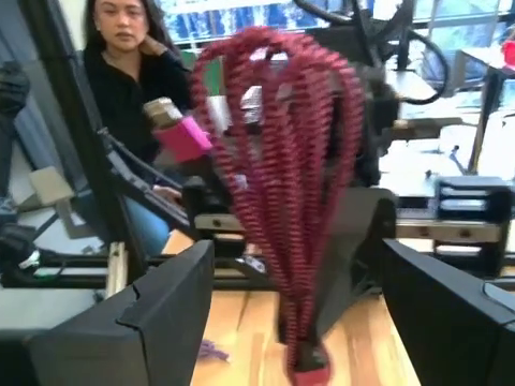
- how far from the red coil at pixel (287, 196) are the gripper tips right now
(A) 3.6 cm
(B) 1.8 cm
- B
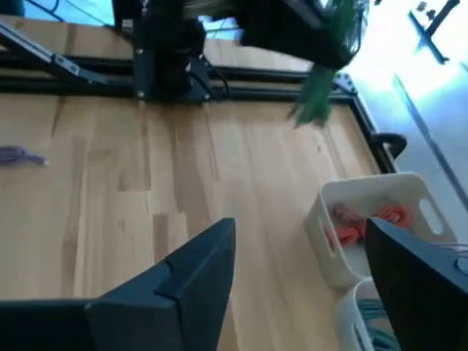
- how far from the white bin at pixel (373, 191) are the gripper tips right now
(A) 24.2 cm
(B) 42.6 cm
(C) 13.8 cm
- B
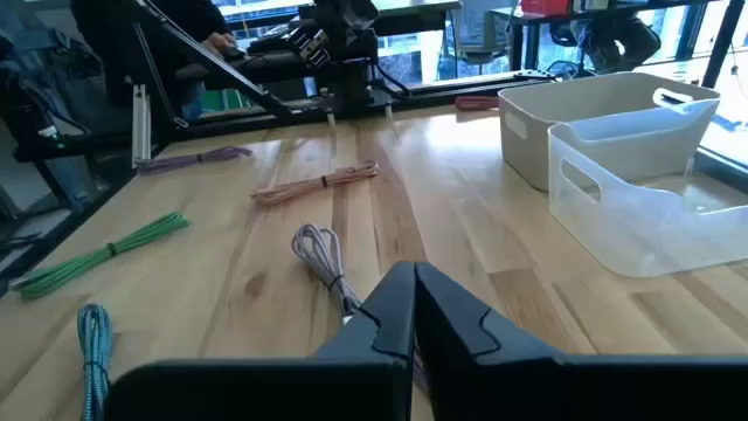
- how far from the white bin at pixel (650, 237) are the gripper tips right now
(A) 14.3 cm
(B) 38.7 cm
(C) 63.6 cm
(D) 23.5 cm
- D
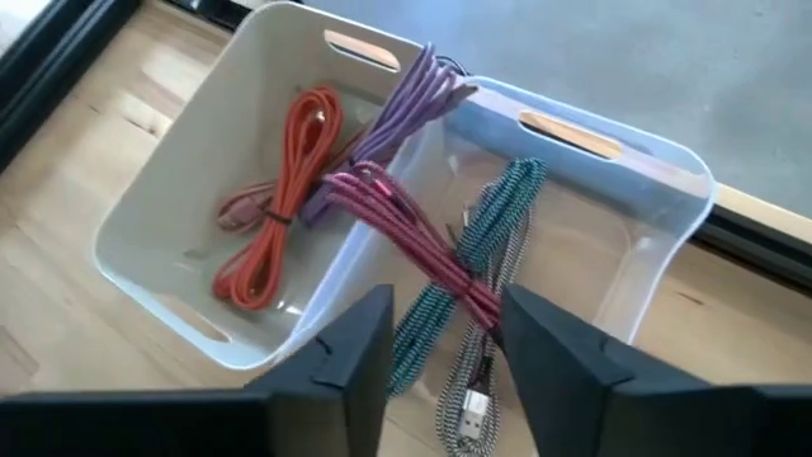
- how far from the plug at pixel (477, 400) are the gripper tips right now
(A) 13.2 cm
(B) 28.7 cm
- A
